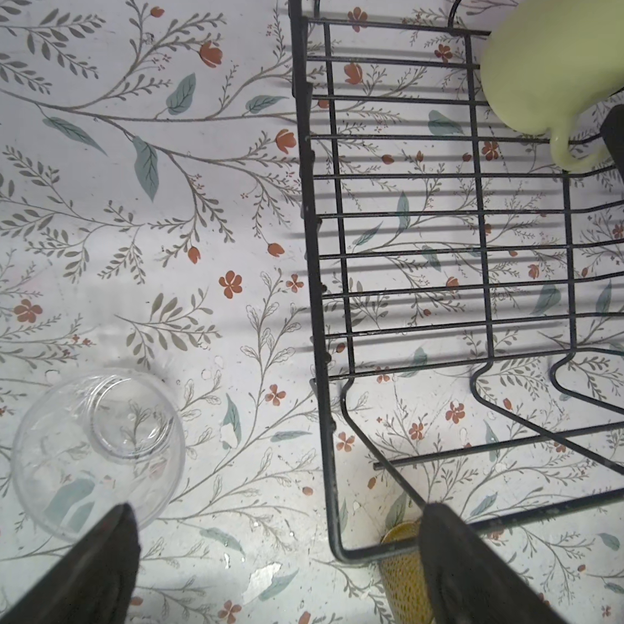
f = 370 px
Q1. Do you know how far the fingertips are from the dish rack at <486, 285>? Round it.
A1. 0.23 metres.

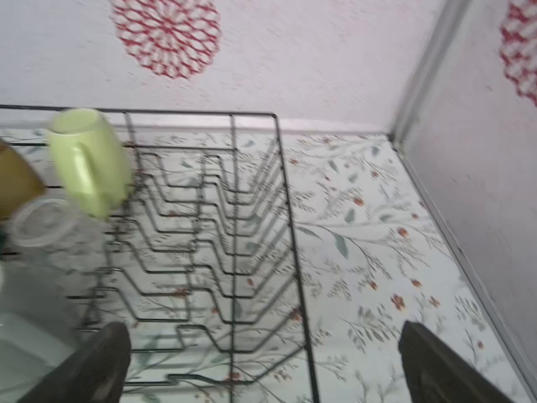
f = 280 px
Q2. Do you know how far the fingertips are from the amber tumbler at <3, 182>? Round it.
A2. 0.40 metres.

